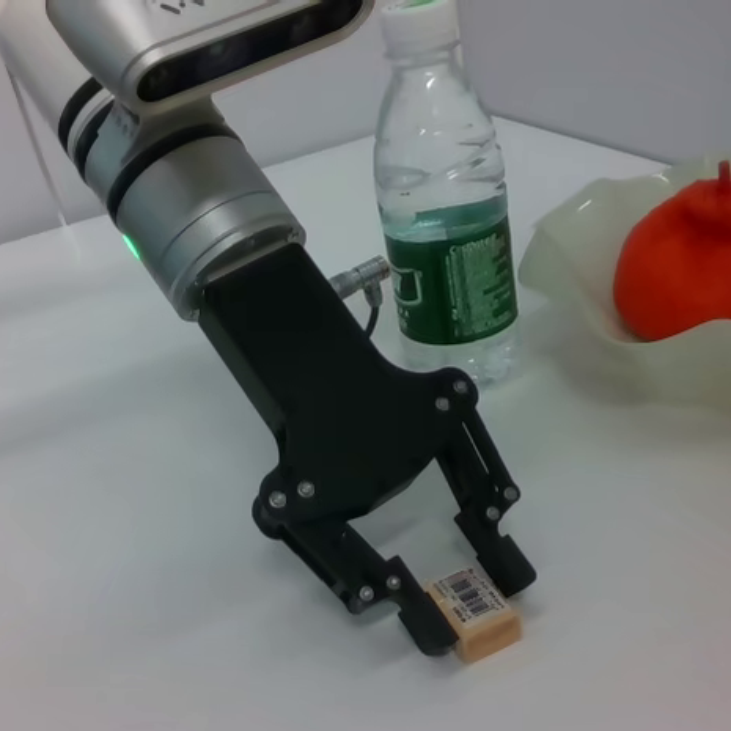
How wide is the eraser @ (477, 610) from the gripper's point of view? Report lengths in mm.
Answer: 20 millimeters
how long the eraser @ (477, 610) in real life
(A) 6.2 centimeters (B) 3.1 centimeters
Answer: B
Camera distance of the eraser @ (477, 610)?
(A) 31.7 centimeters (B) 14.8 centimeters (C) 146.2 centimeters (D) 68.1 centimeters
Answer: A
